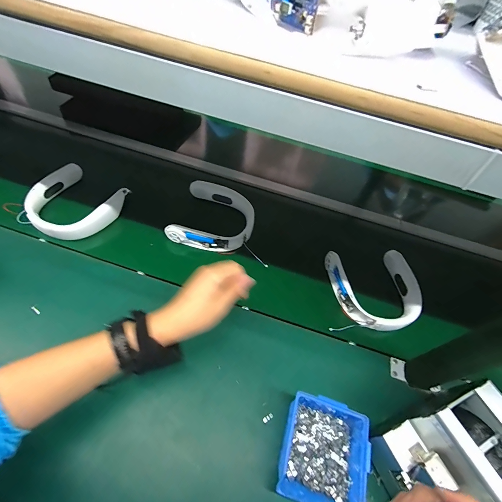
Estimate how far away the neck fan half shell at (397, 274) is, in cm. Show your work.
Edges: (332, 290), (421, 290)
Physical size ~ 20.9 cm
Size in pixels = 421 - 332 = 89 px
Focal length ~ 270 px
Depth = focal length * physical size / size in pixels = 270 * 20.9 / 89 = 63.4 cm
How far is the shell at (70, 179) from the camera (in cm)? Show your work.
Edges: (34, 184), (113, 222)
Physical size ~ 21.6 cm
Size in pixels = sqrt((113 - 34)**2 + (222 - 184)**2) = 88 px
Depth = focal length * physical size / size in pixels = 270 * 21.6 / 88 = 66.3 cm
